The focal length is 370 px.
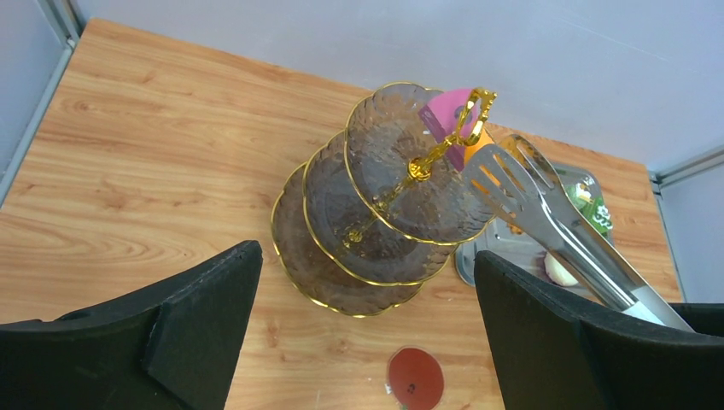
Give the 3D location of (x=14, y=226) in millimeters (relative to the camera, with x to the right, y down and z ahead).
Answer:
(-403, 20, 415)

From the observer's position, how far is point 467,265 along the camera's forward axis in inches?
23.05

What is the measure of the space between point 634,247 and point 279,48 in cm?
76.4

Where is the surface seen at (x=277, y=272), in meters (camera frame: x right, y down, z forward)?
(-0.122, 0.085, 0.491)

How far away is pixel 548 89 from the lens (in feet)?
2.070

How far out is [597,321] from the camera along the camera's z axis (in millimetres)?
76

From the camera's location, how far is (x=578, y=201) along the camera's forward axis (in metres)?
0.680

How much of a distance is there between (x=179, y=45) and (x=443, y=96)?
45.5 cm

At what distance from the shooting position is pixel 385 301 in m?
0.479

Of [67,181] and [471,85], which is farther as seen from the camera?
[471,85]

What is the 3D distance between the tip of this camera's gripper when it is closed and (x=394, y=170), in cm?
19.4

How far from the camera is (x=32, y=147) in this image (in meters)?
0.449

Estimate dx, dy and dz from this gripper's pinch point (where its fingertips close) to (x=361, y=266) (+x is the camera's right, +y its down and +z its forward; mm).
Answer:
(-6, 41, 230)

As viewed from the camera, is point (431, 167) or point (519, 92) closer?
point (431, 167)

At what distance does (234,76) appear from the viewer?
57.4 cm

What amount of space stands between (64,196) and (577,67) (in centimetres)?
74.9

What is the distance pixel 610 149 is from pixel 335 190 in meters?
0.695

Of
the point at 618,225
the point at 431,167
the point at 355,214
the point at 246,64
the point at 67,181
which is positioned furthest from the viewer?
the point at 618,225

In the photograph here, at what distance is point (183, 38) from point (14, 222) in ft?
1.105

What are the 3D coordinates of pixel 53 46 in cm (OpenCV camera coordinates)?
(-45.1, -23.2, 52.1)

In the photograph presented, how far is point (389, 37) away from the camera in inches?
21.43

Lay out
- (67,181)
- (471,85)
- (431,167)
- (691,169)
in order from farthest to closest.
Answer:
(691,169)
(471,85)
(67,181)
(431,167)

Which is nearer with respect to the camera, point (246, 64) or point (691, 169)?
point (246, 64)

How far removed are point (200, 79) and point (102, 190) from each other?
0.213 meters

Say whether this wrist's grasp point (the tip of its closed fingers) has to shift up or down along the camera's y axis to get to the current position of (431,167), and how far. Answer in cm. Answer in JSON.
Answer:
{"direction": "up", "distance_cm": 5.6}

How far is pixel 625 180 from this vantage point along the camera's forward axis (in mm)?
796

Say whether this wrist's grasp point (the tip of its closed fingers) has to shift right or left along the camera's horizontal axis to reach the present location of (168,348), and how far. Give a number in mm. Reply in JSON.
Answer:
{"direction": "left", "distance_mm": 44}
